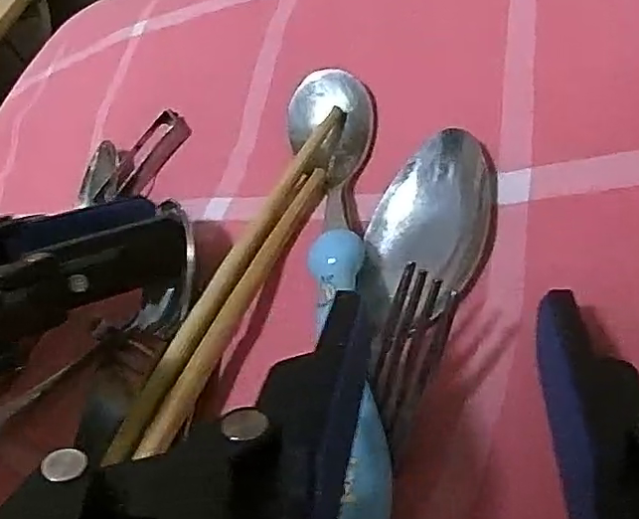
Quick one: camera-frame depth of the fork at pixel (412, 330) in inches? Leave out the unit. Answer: 5.4
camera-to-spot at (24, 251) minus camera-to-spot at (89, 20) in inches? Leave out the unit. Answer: -6.8
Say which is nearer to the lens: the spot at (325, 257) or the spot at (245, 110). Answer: spot at (325, 257)
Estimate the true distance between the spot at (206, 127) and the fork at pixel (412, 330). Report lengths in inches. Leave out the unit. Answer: 5.2
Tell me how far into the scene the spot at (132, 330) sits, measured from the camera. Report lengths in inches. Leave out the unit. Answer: 8.2
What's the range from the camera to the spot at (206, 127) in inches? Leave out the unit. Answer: 9.1
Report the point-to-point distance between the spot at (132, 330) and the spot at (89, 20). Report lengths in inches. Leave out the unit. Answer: 10.4
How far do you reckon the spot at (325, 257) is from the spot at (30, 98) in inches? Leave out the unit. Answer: 11.6
